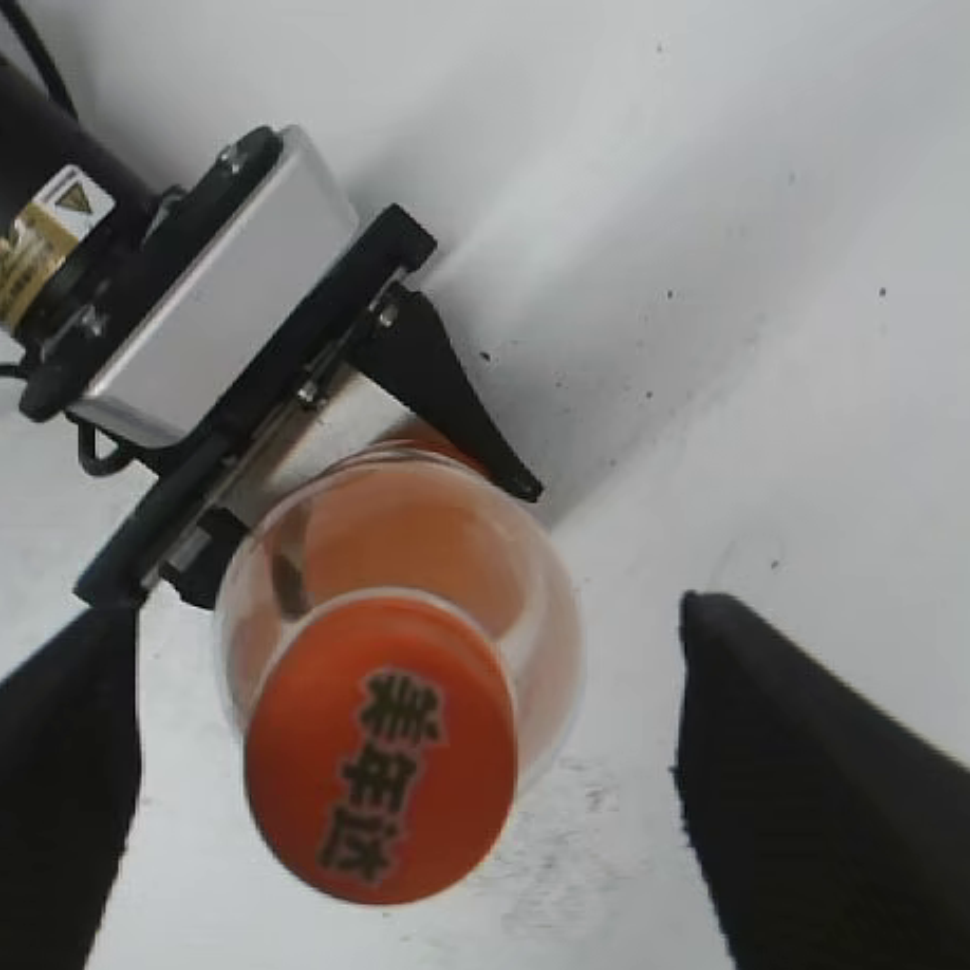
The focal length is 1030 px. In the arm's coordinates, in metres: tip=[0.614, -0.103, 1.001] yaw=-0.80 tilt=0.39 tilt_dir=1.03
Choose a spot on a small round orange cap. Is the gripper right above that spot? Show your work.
Small round orange cap: pixel (379, 776)
Where the gripper would land: (411, 685)
Offset right in the image ≈ -0.001 m
Offset up in the image ≈ -0.006 m
Image right, in the arm's axes = (cos(yaw), sin(yaw)) = (cos(-0.80), sin(-0.80)) = (0.697, -0.717)
Image up, in the arm's axes = (-sin(yaw), cos(yaw)) = (0.717, 0.697)
Move = offset right · image right + offset up · image up = -0.001 · (0.697, -0.717) + (-0.006) · (0.717, 0.697) = (-0.005, -0.003) m
Target = tip + move = (0.614, -0.103) + (-0.005, -0.003) = (0.609, -0.106) m
Distance to move = √((-0.005)² + (-0.003)²) = 0.006 m
Lined up (within 0.02 m)? 0.006 < 0.02, so yes
